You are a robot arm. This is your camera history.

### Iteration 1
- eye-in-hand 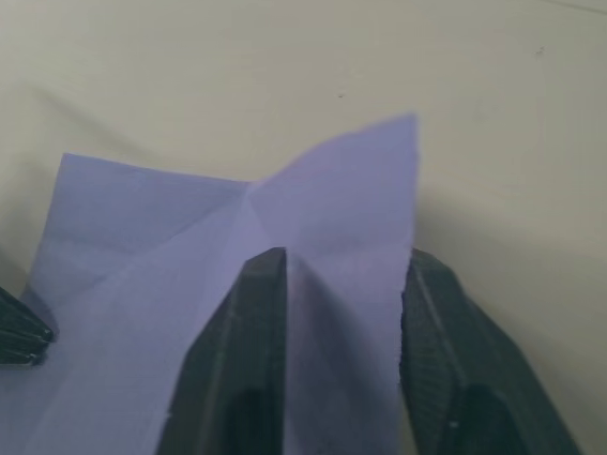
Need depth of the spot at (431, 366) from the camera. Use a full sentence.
Judging by eye, the spot at (431, 366) is 6.6 cm from the camera.

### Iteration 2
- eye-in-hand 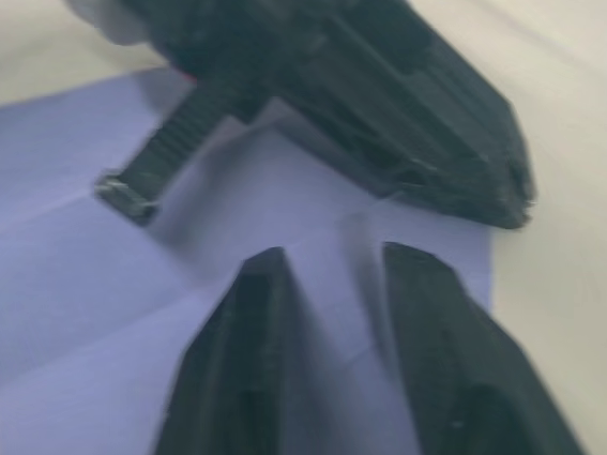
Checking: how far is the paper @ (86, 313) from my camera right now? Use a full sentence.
Looking through the camera, the paper @ (86, 313) is about 9.3 cm away.
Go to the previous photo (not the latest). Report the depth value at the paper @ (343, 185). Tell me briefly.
Measured from the camera, the paper @ (343, 185) is 10.5 cm away.
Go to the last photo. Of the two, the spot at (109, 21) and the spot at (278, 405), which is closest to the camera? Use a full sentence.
Comparing how far the spot at (109, 21) and the spot at (278, 405) are from the camera, the nearer is the spot at (278, 405).
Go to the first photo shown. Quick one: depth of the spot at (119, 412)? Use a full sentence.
Looking through the camera, the spot at (119, 412) is about 11.5 cm away.
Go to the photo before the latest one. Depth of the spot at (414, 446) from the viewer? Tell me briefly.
The spot at (414, 446) is at a depth of 7.3 cm.
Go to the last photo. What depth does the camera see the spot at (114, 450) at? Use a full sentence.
Judging by eye, the spot at (114, 450) is 8.1 cm from the camera.
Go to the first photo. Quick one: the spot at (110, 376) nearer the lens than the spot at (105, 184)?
yes
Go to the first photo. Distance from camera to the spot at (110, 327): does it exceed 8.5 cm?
yes
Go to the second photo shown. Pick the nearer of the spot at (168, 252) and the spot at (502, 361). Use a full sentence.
Between the spot at (168, 252) and the spot at (502, 361), the one closer to the camera is the spot at (502, 361).
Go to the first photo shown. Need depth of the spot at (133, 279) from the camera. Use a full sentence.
The distance between the lens and the spot at (133, 279) is 13.0 cm.
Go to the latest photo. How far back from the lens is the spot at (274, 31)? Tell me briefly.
The spot at (274, 31) sits 8.2 cm from the camera.
